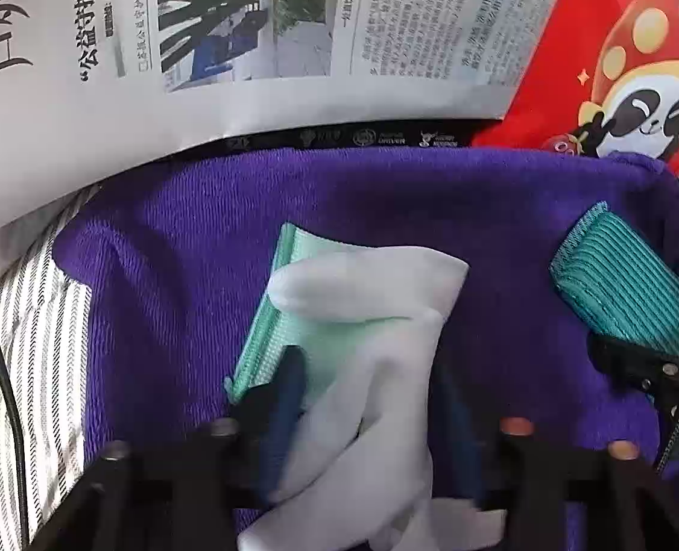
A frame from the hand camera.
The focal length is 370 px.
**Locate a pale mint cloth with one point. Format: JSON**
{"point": [309, 320]}

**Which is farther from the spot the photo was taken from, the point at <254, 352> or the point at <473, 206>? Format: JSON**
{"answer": "point at <473, 206>"}

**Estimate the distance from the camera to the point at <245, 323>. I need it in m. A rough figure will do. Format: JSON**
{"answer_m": 0.13}

